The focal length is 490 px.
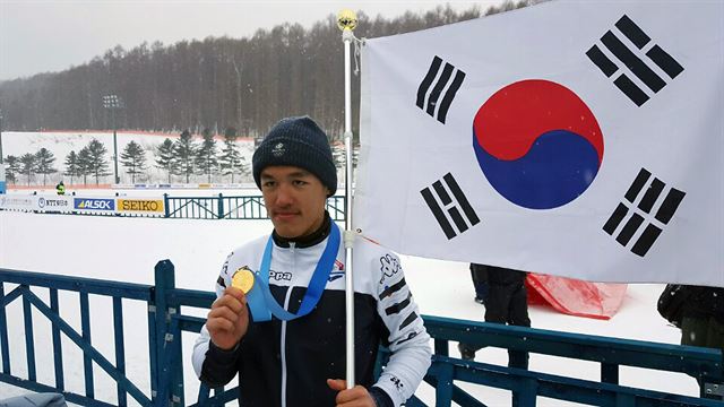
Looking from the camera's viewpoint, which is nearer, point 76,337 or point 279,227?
point 279,227

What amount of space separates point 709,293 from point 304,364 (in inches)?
82.4

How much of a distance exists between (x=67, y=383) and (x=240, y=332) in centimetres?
361

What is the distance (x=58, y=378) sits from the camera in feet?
11.7

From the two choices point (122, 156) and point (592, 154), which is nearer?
point (592, 154)

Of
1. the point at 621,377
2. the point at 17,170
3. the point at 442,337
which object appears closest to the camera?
the point at 442,337

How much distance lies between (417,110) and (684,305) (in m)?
1.72

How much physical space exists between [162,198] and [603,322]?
20179 mm

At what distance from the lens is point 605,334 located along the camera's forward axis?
16.8 ft

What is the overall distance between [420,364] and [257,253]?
0.64 meters

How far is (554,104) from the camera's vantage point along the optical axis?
6.56 feet

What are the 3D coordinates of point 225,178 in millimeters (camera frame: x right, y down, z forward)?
(-17933, -3349, 64312)

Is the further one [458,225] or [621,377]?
[621,377]

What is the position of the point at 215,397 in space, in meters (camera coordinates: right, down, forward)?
(-0.85, 1.13, 2.84)

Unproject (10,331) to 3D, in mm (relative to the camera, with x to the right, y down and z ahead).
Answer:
(-3826, 1398, 5324)

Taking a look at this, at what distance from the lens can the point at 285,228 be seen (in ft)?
4.76

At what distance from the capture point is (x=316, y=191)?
1.48 meters

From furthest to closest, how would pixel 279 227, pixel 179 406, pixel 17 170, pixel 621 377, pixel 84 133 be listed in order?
pixel 84 133
pixel 17 170
pixel 621 377
pixel 179 406
pixel 279 227

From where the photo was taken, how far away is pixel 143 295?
10.1ft

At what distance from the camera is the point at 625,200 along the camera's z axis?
1881 mm

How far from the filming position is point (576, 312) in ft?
18.7

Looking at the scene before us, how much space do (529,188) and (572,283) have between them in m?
4.37

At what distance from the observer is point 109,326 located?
5.55 meters
